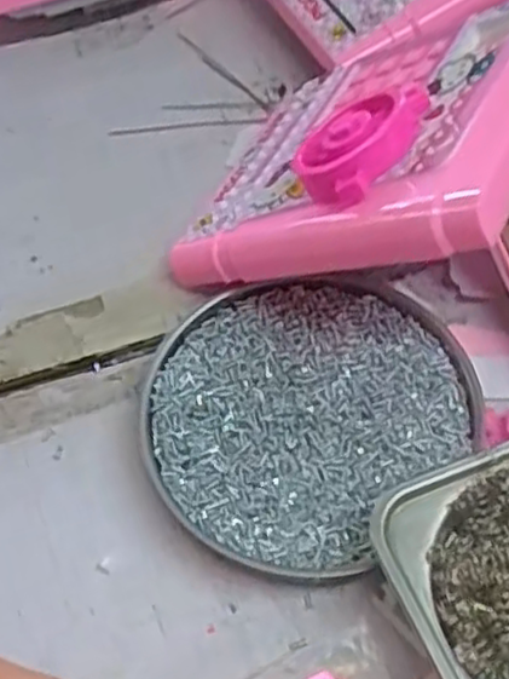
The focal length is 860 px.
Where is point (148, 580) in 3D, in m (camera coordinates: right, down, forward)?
(-0.042, 0.095, 0.334)

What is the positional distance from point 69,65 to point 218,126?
0.321 feet

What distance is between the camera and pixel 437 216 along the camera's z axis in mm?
287

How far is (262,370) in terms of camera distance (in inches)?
14.50

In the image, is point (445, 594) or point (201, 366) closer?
point (445, 594)

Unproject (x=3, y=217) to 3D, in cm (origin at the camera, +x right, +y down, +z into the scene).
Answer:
(-12.2, -5.8, 42.9)

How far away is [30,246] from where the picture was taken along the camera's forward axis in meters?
0.421

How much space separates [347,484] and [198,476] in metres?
0.060

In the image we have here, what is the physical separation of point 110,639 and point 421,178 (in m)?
0.205

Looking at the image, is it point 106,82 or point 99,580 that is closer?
point 99,580

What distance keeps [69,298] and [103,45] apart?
0.179 m

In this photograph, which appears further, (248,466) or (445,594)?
(248,466)

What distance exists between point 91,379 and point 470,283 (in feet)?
0.588

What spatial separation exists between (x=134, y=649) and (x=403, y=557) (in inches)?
4.30

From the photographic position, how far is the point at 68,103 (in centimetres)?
47.6

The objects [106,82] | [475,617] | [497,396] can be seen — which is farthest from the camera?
[106,82]

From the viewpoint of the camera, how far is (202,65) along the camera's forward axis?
18.96 inches

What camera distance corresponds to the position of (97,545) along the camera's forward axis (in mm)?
341

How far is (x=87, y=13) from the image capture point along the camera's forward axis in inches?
19.79

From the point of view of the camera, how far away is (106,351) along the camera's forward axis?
0.390 meters

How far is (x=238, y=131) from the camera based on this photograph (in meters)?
0.459

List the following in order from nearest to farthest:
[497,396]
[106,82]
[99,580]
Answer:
[99,580] → [497,396] → [106,82]

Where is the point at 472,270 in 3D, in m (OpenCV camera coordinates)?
(0.101, -0.031, 0.404)
